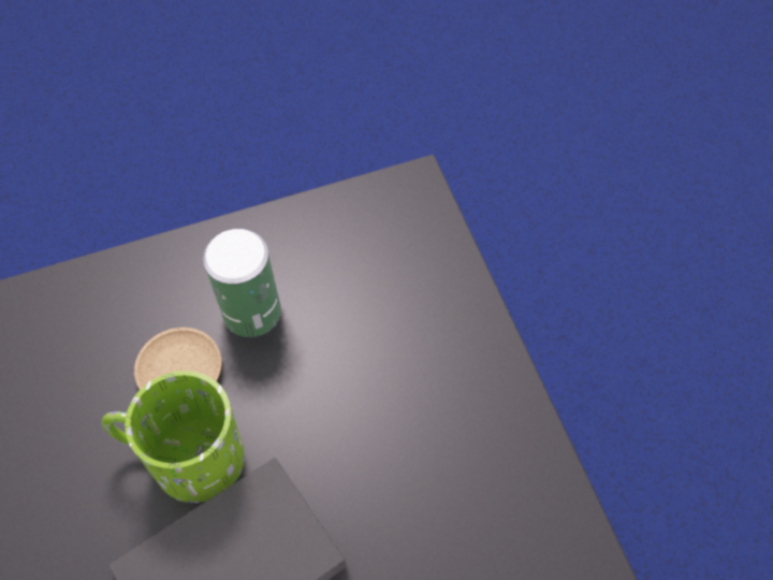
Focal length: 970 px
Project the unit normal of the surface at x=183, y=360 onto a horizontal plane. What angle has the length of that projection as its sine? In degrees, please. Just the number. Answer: 0
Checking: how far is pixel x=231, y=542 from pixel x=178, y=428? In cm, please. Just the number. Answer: 14.7
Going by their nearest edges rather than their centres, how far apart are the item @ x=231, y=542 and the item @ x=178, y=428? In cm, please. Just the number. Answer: 0.6
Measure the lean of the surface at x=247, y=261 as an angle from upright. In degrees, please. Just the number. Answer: 90
